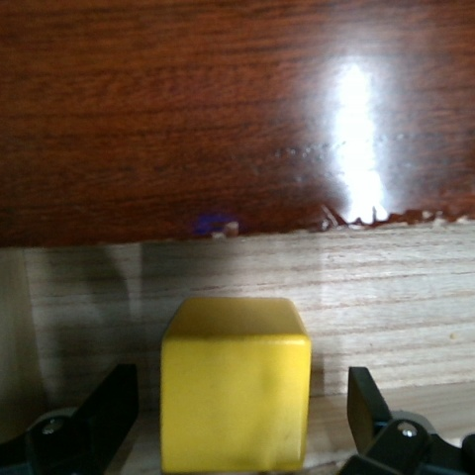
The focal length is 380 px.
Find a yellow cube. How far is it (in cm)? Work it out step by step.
Pixel: (235, 353)
Edges: (161, 385), (308, 385)
Size in pixels = 308 - 161 = 147 px
Physical size ≈ 4.8 cm
Distance = focal length · physical size / size in pixels = 380 · 4.8 / 147 = 12.4 cm
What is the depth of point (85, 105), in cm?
7.8
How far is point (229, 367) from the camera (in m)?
0.125
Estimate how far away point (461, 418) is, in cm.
16.4
